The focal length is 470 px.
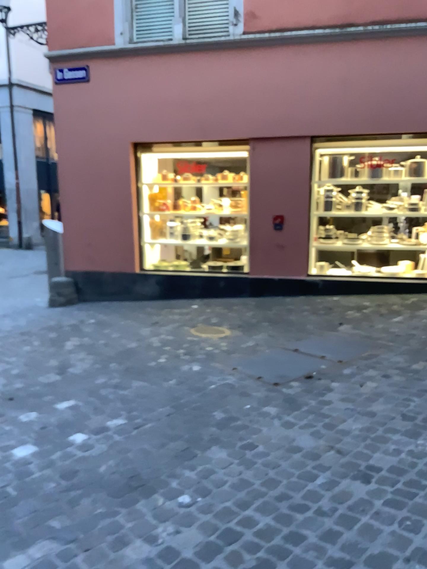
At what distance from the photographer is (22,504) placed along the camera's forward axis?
6.94 ft

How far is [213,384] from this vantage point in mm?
3463

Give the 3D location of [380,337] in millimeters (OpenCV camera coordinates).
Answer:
(1544, 549, 4371)

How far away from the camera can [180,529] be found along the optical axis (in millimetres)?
1867

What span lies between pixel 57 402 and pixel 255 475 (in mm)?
1697

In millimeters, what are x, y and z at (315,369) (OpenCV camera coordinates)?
(794, 699, 3654)

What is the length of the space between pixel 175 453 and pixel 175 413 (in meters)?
0.52

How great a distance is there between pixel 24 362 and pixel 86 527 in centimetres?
264

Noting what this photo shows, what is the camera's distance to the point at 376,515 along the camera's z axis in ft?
6.07

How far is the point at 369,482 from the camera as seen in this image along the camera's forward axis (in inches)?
81.3

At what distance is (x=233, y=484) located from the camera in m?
2.14

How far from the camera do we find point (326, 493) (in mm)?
2008

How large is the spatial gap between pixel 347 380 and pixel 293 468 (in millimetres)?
1280

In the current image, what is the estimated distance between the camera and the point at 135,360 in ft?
13.6

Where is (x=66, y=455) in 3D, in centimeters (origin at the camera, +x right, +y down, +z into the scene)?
(-78, 95, 254)

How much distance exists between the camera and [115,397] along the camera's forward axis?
332 cm
